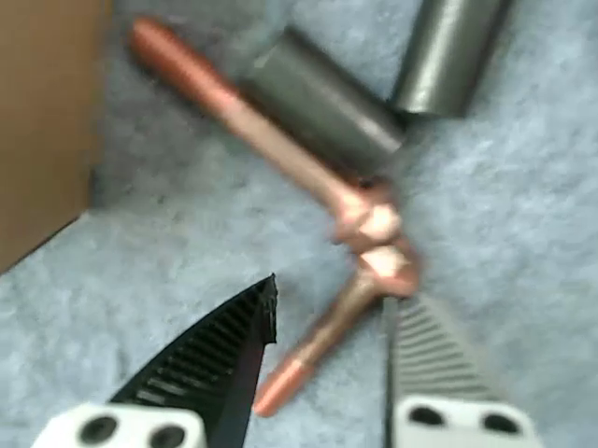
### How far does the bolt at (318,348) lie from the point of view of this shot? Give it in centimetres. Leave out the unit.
12.9

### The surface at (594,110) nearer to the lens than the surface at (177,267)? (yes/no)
yes

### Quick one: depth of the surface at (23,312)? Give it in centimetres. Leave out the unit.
13.2

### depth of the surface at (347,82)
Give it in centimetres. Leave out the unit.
9.9

